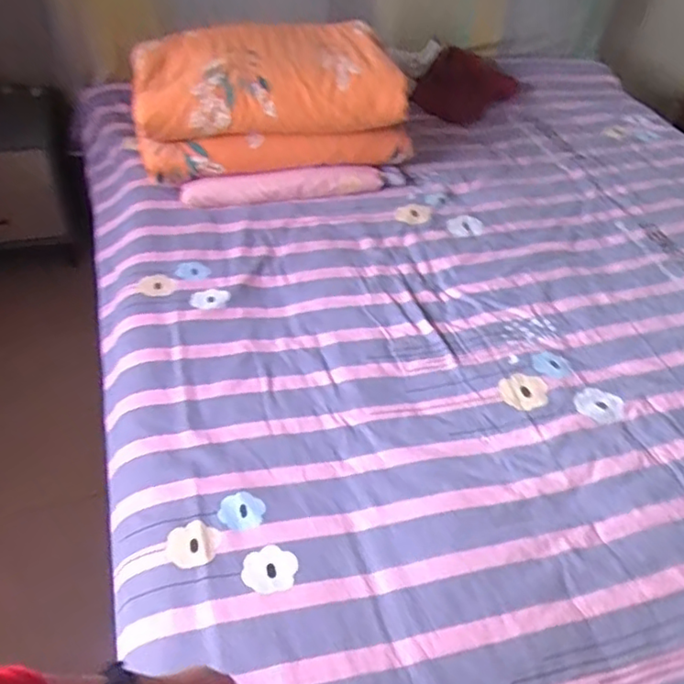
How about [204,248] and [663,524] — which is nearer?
[663,524]

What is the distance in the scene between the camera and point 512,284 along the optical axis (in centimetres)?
130.8

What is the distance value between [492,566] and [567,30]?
175.2cm

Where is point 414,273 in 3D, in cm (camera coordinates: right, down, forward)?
(15.3, -14.4, 132.4)

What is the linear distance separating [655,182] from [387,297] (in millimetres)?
829

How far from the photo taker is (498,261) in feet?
4.432

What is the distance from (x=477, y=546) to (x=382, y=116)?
0.946 meters

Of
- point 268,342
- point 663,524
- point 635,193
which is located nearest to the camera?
point 663,524

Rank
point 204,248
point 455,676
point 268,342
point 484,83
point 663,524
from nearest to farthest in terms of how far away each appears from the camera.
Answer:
1. point 455,676
2. point 663,524
3. point 268,342
4. point 204,248
5. point 484,83

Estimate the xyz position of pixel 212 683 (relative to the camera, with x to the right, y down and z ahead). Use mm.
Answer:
(-117, 308, 567)

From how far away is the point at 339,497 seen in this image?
94.9 cm

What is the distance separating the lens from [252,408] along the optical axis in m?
1.062

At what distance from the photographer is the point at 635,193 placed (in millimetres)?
1549

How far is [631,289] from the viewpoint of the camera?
1.313 metres

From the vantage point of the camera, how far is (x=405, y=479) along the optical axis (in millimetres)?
978

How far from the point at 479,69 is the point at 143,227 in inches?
41.31

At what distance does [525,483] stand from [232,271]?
2.363 feet

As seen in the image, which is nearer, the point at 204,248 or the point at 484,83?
the point at 204,248

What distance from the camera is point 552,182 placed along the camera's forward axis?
1.572 metres

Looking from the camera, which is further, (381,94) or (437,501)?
(381,94)

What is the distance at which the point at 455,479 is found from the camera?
98.4cm

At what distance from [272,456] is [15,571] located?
1094 mm

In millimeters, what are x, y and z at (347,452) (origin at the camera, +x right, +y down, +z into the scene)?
(10, 178, 1011)
